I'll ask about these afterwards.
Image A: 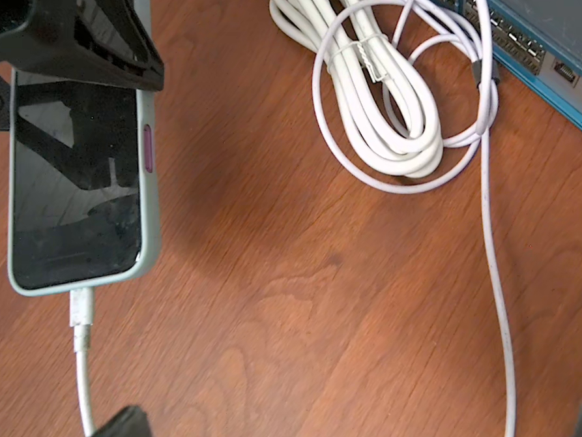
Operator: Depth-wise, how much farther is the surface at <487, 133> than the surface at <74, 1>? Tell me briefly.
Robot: Just about 78 mm.
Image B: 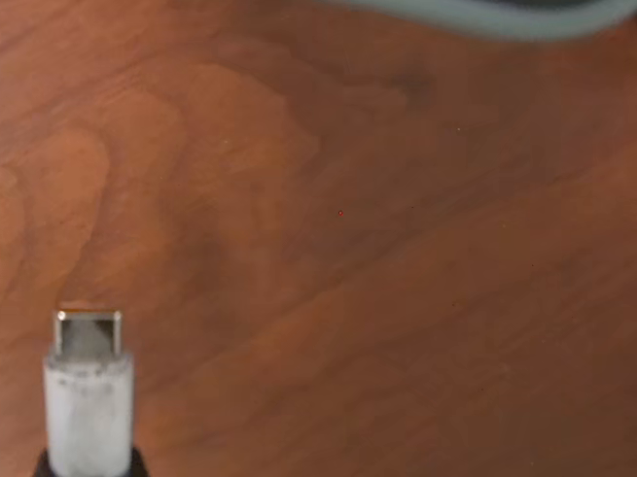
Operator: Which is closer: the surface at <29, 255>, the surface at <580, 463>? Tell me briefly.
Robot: The surface at <29, 255>, it seems.
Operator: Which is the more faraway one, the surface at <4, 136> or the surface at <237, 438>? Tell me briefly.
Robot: the surface at <237, 438>
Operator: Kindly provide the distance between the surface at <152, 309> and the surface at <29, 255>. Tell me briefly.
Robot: Roughly 30 mm.
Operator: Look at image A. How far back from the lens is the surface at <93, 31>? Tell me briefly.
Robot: Estimated at 176 mm.
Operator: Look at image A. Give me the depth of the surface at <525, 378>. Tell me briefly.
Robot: Roughly 209 mm.
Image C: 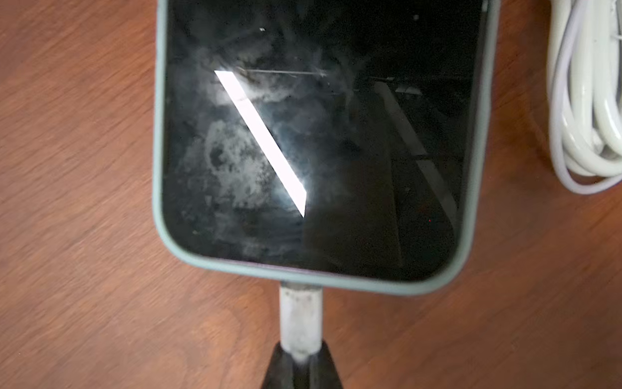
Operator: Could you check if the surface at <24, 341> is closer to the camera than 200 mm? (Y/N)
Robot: Y
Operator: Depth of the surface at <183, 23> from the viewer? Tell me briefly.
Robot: Approximately 76 mm.
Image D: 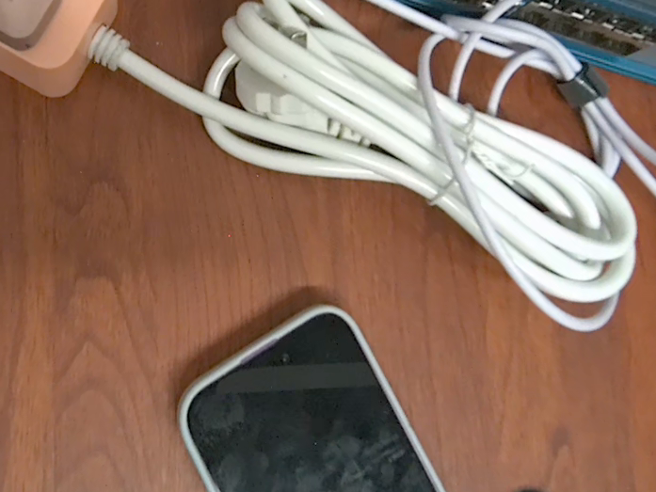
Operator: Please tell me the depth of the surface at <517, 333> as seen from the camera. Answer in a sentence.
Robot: I'd estimate 279 mm.
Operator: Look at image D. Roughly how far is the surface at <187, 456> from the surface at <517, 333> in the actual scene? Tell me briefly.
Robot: Around 138 mm.
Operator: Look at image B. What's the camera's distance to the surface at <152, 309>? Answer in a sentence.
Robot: It's about 145 mm away.
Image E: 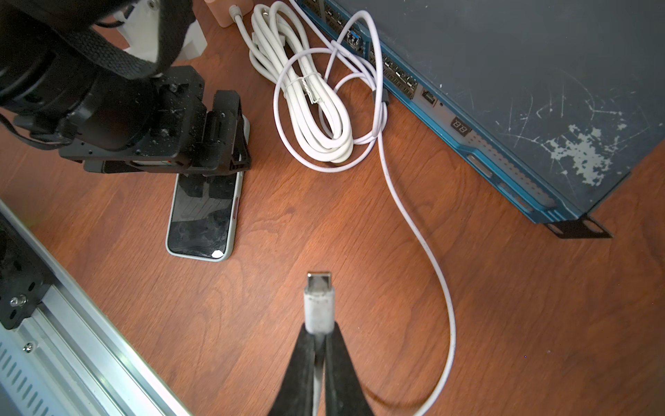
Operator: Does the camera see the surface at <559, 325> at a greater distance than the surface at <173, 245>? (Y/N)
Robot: N
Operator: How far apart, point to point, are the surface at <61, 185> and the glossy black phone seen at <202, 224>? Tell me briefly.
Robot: Around 214 mm.
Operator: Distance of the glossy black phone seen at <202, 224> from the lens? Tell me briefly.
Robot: 246 mm, roughly.
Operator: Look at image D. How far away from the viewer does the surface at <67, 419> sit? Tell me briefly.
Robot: Estimated at 219 mm.
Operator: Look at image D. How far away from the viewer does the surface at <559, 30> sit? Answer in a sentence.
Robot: Its depth is about 280 mm.
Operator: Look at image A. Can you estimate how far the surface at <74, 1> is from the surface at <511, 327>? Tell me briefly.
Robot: Looks like 228 mm.
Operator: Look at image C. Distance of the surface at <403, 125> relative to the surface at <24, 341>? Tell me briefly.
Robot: Looks like 173 mm.
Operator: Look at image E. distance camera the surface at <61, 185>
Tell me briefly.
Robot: About 294 mm.
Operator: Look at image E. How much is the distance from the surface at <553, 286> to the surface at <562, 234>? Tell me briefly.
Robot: 41 mm
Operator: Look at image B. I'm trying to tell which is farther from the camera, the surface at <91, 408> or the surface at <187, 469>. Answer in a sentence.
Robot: The surface at <187, 469> is more distant.
